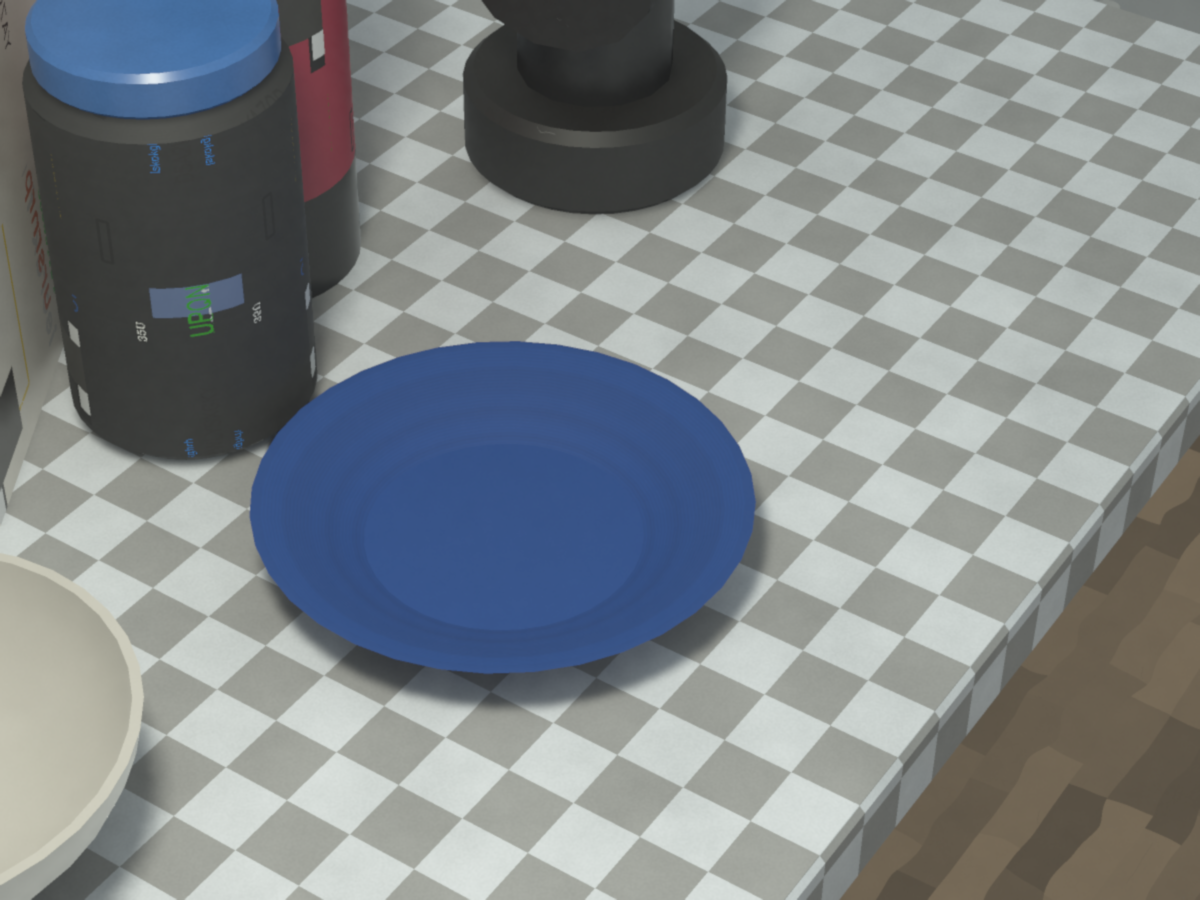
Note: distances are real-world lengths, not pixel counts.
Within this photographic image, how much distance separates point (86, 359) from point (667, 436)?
18.2 centimetres

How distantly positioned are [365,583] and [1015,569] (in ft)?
0.644

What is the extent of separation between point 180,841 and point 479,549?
0.137 meters

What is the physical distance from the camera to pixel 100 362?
0.786m

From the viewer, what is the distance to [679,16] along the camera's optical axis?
102.4cm

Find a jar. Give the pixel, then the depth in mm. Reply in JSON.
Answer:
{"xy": [173, 218], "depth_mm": 744}

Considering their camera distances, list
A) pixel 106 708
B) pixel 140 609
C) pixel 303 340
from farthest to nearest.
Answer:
pixel 303 340
pixel 140 609
pixel 106 708

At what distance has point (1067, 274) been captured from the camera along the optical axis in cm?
89.1

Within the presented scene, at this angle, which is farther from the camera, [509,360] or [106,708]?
[509,360]

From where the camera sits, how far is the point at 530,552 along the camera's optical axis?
772 mm

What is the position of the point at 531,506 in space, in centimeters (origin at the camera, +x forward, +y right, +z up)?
(78.8, -2.1, -1.7)

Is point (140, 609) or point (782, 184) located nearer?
point (140, 609)

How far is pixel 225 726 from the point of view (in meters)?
0.721

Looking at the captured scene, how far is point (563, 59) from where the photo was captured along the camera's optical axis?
897 millimetres

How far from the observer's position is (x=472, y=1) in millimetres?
1032

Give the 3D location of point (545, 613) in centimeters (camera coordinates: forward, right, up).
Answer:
(75.2, -1.6, -4.8)

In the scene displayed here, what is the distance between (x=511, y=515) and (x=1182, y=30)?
0.397 metres

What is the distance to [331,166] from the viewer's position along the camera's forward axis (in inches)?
33.58
